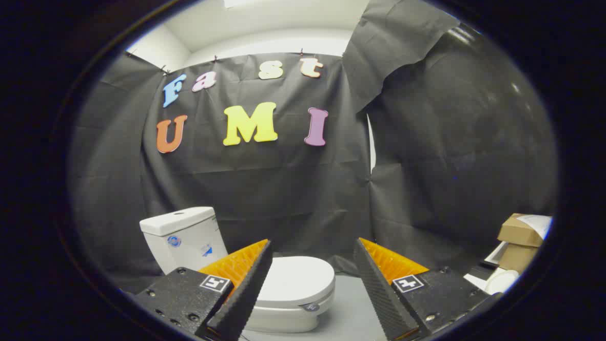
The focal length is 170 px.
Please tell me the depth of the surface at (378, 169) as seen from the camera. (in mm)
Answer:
931mm
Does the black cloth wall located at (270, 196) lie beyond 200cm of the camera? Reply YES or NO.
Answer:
NO
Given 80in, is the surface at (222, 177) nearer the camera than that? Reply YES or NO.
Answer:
YES
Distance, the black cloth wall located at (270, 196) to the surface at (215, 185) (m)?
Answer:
0.428m
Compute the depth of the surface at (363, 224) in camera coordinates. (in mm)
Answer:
1112mm
